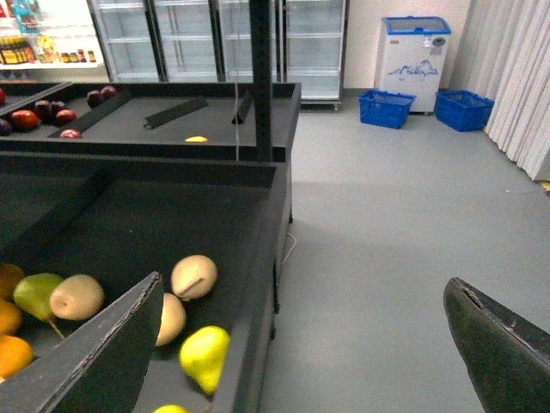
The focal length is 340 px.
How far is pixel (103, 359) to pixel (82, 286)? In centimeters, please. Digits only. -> 59.1
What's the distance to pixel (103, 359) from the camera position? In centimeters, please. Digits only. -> 7.1
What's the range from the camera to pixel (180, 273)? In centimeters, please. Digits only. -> 60.0
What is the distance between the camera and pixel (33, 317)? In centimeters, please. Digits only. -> 60.2
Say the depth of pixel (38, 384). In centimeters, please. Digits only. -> 6.0
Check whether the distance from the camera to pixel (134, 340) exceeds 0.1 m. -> No
